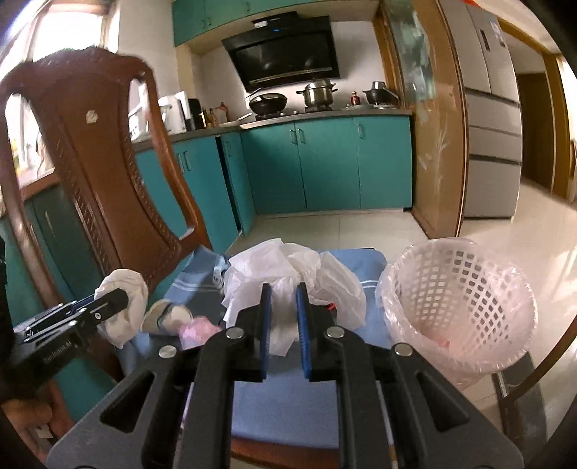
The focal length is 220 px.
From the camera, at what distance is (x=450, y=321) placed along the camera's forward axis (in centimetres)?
36.4

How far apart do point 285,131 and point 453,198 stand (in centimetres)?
118.0

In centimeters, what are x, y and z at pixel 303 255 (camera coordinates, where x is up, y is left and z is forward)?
(-1.3, -1.1, 13.8)

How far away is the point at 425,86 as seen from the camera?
891mm

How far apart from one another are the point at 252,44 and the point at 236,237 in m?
1.632

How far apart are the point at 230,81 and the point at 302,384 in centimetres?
235.4

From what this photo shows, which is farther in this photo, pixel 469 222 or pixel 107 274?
pixel 469 222

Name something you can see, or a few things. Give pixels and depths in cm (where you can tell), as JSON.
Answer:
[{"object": "blue cloth", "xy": [306, 407], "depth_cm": 19.4}, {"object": "crumpled white plastic bag", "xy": [289, 277], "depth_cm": 12.1}, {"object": "pink mesh basket", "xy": [457, 310]}]

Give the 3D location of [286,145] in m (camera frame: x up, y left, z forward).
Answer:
(0.640, -0.007, 1.527)

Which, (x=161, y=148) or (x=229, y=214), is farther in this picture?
(x=229, y=214)

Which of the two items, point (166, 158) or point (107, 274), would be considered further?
point (166, 158)

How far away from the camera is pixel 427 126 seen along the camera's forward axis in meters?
1.032

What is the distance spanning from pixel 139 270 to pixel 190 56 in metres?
2.201

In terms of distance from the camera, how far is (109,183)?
0.967 ft

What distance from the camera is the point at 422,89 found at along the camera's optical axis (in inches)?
37.76

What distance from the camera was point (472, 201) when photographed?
1.218m

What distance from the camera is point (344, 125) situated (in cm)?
137.8

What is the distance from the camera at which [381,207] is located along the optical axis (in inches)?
63.04
